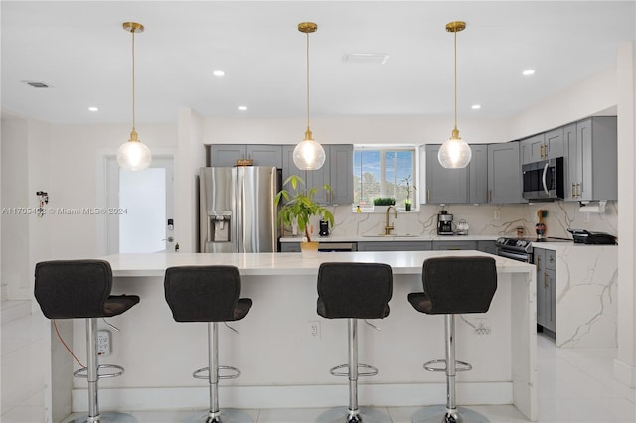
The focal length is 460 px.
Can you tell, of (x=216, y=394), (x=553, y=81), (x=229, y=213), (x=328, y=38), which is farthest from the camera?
(x=229, y=213)

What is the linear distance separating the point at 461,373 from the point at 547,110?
10.7 ft

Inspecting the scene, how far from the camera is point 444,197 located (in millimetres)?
6020

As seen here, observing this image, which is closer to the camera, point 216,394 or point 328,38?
point 216,394

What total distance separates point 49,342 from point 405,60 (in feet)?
10.7

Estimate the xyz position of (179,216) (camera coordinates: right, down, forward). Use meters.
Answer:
(-1.70, 0.07, 5.67)

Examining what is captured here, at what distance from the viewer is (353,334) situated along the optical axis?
2.69m

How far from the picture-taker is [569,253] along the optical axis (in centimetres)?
431

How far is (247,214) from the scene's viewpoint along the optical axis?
18.1 ft

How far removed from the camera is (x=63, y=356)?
2922 millimetres

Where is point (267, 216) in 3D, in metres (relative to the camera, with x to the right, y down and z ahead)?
(-0.60, 0.07, 5.55)

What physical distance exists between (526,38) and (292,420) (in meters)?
3.05

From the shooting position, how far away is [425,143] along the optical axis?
602cm

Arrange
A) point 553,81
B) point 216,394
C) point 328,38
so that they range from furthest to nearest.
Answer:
point 553,81 > point 328,38 > point 216,394

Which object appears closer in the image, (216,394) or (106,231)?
(216,394)

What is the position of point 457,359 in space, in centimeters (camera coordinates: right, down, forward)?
(92, 98, 306)

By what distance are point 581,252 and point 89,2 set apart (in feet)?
14.5

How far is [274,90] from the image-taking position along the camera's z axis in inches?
183

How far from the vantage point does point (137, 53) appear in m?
3.58

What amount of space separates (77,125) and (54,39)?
10.5 ft

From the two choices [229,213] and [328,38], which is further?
[229,213]

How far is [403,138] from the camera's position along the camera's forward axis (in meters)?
6.02

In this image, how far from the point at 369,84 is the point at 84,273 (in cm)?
306
